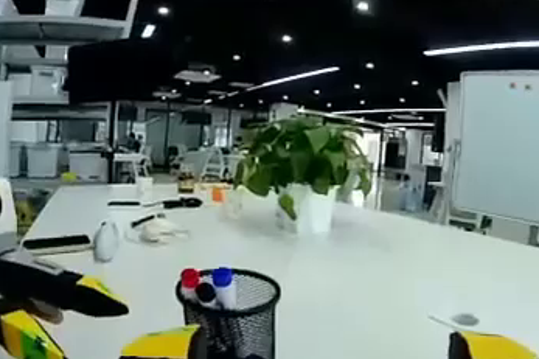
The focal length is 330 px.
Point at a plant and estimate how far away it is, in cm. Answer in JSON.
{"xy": [302, 149], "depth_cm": 75.7}
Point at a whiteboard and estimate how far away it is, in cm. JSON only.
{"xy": [530, 167], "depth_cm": 106.1}
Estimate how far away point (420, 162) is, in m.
4.943
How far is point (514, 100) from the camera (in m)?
1.098
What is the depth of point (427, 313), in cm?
43.7
